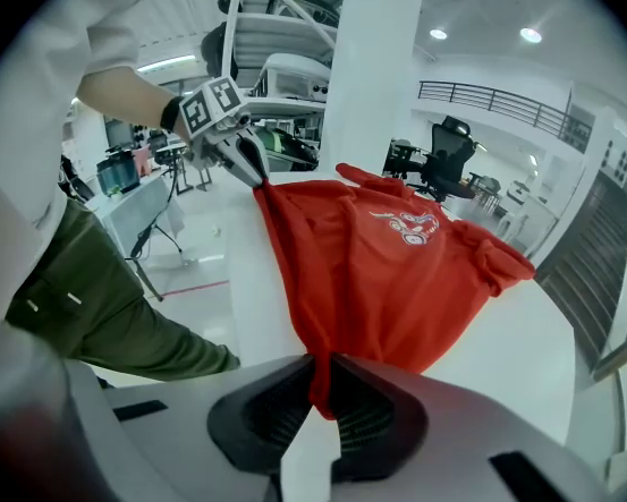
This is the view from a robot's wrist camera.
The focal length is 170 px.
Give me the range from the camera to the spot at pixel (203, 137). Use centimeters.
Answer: 22.0 cm
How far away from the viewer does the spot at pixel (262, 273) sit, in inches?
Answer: 7.3 in
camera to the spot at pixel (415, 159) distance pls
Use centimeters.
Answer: 216.1 cm
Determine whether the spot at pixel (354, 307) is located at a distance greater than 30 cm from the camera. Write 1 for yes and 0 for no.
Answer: 0
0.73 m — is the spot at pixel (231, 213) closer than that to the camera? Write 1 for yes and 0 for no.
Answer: 1
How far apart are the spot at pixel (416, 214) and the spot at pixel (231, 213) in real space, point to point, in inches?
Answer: 14.5 in
